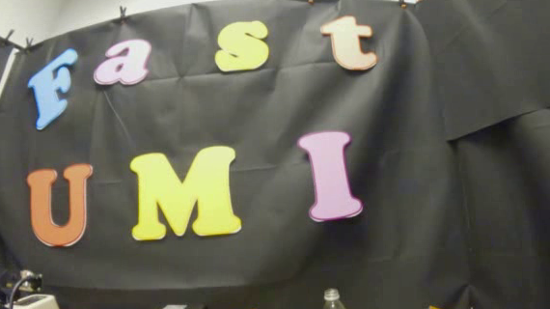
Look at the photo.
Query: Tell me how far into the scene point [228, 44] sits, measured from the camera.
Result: The distance between the lens and point [228, 44] is 1101 millimeters.
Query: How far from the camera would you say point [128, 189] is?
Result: The distance from the camera to point [128, 189] is 934 millimeters.
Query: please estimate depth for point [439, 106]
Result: The estimated depth of point [439, 106] from the camera is 1004 millimeters.
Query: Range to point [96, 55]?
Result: Point [96, 55] is at a depth of 1036 millimeters.
